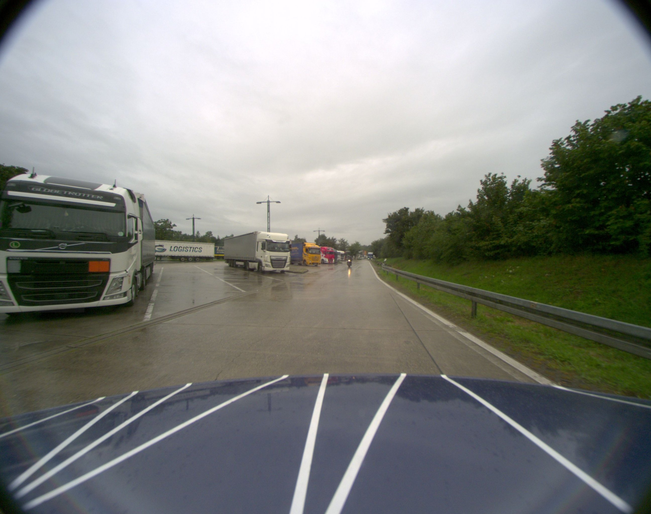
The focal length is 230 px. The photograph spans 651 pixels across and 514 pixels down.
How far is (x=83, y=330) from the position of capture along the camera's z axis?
18.0 ft

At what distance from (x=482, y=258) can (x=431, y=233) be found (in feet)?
29.2

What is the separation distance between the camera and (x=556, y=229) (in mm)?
9142

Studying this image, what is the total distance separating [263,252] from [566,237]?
19199mm

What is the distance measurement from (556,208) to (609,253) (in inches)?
74.1

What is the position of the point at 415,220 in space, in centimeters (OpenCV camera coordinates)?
(1398, -618, 3587)

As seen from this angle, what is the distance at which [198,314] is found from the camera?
6.98 meters

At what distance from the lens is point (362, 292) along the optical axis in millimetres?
10048

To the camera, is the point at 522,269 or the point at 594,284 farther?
the point at 522,269

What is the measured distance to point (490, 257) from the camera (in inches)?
469

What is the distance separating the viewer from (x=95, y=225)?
6.25 metres

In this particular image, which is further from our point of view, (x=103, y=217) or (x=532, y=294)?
(x=532, y=294)

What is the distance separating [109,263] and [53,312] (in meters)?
1.56

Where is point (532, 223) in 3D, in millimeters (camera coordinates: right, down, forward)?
(8857, -1566, 9853)

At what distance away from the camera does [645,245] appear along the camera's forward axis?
5.49 meters

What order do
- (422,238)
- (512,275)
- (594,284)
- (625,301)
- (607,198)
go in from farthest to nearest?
1. (422,238)
2. (512,275)
3. (607,198)
4. (594,284)
5. (625,301)

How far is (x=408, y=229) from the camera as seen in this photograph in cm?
3606

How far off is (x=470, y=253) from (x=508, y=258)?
2.08 meters

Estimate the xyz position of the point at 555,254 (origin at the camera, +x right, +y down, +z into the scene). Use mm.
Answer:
(7886, -187, 7864)

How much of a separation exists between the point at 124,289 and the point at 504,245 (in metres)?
14.9

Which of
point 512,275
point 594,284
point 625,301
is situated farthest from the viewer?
point 512,275

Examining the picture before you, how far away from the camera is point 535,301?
21.9ft
